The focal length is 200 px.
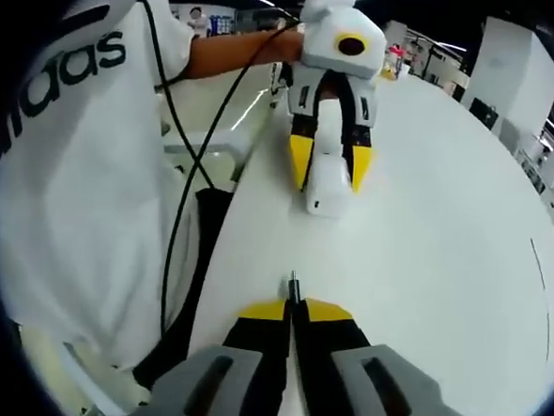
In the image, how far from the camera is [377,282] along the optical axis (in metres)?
0.136

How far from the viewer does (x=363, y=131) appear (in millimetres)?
171

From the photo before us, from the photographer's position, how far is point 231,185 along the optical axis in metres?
0.374

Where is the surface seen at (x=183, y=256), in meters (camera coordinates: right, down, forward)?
(-0.140, 0.071, 0.266)

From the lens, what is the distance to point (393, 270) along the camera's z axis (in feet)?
0.465

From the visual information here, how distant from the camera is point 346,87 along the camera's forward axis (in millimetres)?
177

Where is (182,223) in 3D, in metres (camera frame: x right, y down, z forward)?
(-0.144, 0.023, 0.277)

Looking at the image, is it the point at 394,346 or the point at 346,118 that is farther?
the point at 346,118

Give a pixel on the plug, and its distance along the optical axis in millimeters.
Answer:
[292,288], 125 millimeters

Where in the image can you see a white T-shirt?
(78, 163)

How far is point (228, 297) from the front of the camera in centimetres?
13.1

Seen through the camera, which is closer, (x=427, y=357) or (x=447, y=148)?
(x=427, y=357)

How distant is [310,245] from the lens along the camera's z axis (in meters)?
0.159

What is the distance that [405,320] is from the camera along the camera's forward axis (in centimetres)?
11.3

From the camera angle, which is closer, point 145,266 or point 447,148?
point 145,266

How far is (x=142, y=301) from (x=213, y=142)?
1.095 feet

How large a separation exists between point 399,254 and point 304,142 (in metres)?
0.134

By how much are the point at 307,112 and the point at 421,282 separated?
189mm

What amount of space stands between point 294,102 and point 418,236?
18.1cm
